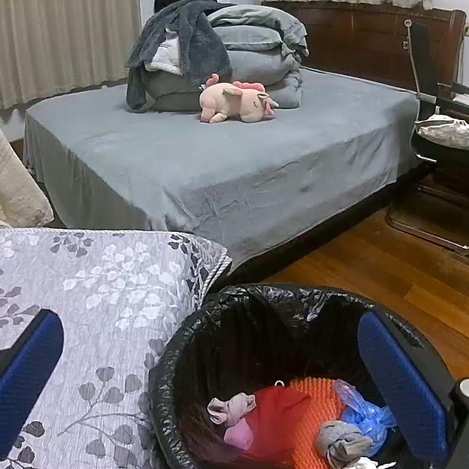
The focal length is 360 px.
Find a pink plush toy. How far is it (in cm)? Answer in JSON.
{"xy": [220, 100], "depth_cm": 137.2}
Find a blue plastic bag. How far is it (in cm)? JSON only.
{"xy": [371, 419], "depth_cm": 35.8}
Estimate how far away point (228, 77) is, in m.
1.48
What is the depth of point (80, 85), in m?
2.59
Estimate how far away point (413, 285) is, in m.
1.17
